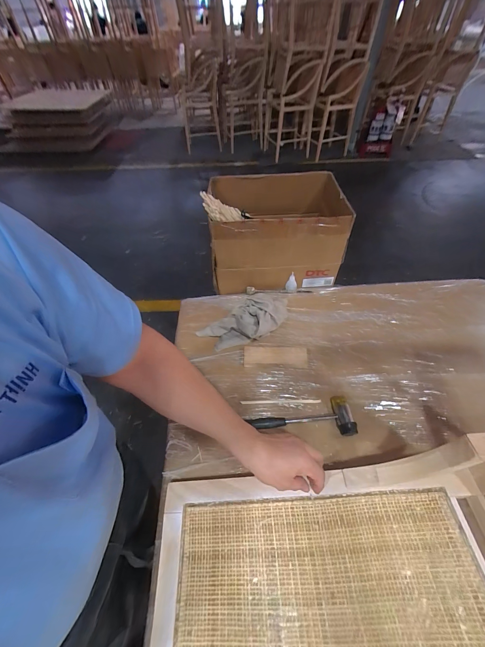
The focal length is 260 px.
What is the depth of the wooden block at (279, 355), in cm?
68.7
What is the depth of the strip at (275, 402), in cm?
62.6
